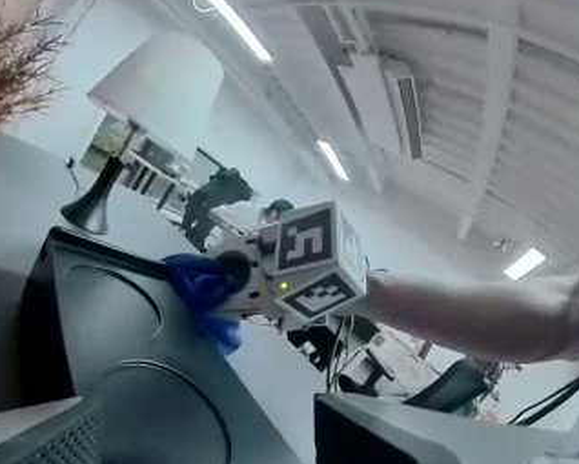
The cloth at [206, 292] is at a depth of 28.1 centimeters.
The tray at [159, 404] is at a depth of 12.4 centimeters.
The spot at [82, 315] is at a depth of 12.1 centimeters.
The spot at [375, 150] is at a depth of 433.7 centimeters.
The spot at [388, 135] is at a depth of 336.7 centimeters.
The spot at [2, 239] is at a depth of 20.5 centimeters.
